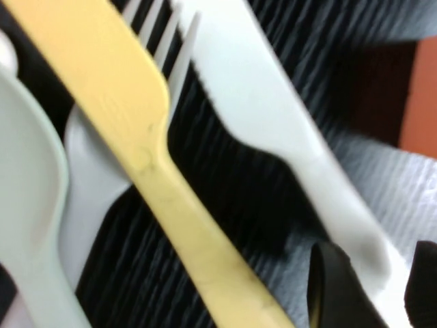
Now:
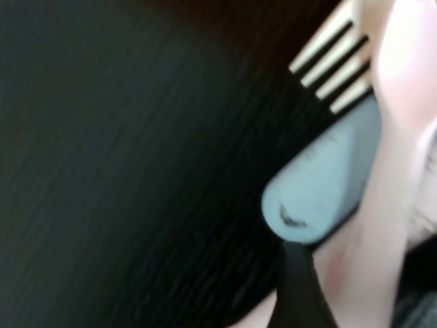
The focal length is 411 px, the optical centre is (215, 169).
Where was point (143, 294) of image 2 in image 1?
out of view
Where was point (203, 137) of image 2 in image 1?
out of view
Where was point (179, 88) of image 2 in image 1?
out of view
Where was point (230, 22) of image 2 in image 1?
out of view
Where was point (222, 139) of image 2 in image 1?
out of view
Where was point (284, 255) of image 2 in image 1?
on the gripper
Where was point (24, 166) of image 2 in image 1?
out of view
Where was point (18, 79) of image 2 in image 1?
out of view
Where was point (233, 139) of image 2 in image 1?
out of view
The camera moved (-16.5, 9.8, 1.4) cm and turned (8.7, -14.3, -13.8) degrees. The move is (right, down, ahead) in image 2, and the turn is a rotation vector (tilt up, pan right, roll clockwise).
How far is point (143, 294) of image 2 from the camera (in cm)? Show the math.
Match in image 1: out of view, so can't triangulate
Depth by eye ≈ 15.0 cm
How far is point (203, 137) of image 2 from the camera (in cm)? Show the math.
Match in image 1: out of view, so can't triangulate
Depth by eye ≈ 14.4 cm
